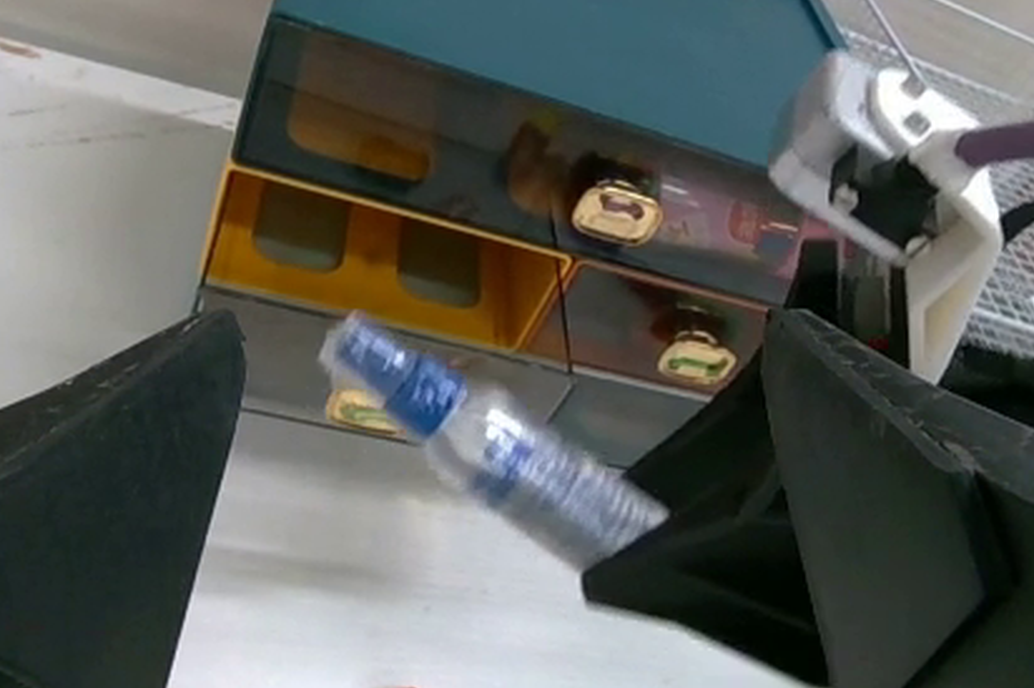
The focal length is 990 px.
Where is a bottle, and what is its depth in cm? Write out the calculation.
Pixel: (540, 483)
Edge pixels: (330, 332), (625, 544)
Apparent size = √((625 − 330)² + (544 − 332)²) = 363 px
Actual size ≈ 11.1 cm
Distance = focal length × actual size / apparent size = 990 × 11.1 / 363 = 30.3 cm
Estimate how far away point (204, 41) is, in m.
0.706
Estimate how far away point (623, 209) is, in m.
0.431
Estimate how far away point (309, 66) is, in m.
0.383
